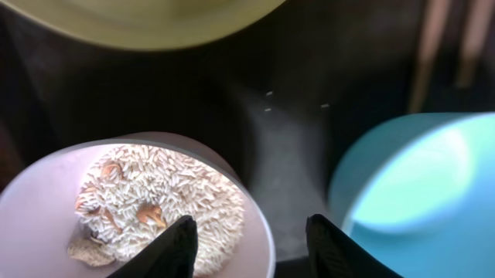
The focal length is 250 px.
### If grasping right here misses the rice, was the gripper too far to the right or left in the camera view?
Right.

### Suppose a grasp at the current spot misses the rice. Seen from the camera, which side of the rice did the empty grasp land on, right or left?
Right.

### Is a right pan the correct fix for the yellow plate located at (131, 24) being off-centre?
No.

